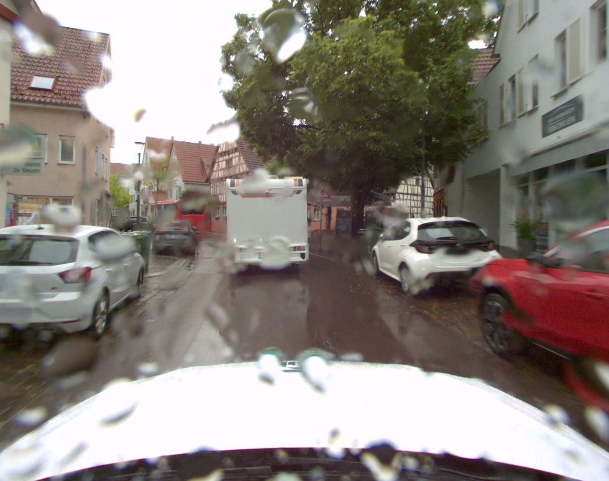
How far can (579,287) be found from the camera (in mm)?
3129

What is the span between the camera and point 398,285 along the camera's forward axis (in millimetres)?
8363

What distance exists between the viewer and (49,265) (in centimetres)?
435

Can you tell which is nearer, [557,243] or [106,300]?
[557,243]

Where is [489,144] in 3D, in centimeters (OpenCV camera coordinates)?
(684, -357, 1421)

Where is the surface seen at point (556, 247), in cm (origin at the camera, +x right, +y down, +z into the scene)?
(225, 6, 351)

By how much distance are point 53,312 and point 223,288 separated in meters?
4.23

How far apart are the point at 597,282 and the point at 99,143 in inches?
889

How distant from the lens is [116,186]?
40.2 m

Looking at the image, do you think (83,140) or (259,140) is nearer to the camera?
(259,140)

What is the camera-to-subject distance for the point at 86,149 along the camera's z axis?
17178 millimetres

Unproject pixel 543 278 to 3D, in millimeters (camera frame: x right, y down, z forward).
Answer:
(2125, 324, 3508)

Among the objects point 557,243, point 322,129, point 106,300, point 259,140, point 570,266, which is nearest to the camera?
point 570,266

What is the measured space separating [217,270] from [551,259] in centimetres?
806

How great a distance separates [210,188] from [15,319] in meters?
37.0

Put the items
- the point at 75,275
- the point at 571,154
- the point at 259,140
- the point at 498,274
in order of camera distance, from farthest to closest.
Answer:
the point at 259,140
the point at 571,154
the point at 75,275
the point at 498,274

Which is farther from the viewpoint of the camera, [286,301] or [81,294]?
[286,301]

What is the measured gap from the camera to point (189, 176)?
46416mm

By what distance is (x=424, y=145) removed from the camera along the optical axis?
40.7ft

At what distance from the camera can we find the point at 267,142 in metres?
16.8

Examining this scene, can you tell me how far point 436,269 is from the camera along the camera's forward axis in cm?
690

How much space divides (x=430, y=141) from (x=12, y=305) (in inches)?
496

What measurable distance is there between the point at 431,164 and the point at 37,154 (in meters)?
12.3
